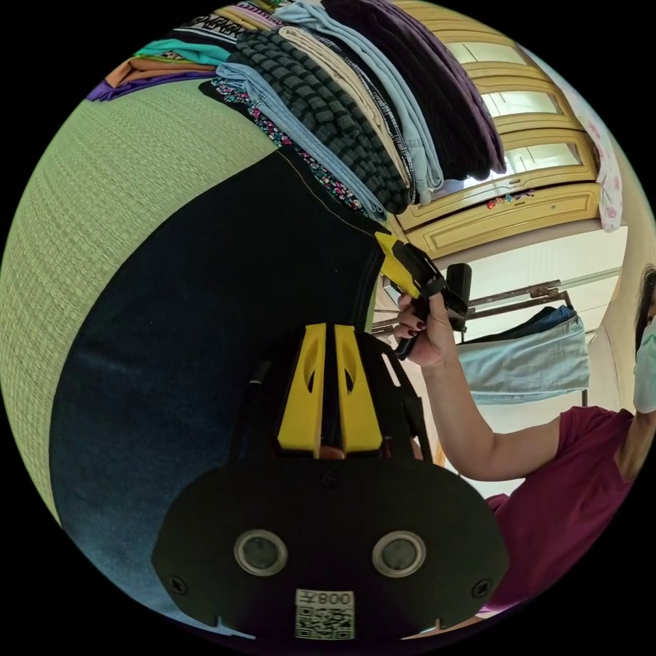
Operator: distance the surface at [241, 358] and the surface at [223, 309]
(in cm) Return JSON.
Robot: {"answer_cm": 5.1}
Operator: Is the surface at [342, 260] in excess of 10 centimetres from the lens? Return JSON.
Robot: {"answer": true}
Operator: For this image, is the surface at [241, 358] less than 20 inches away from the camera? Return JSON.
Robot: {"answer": true}
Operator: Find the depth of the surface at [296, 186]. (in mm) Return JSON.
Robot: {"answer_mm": 273}
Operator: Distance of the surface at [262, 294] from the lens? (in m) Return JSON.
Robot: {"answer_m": 0.204}
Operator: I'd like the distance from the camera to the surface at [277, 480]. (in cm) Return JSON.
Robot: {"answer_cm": 4.6}
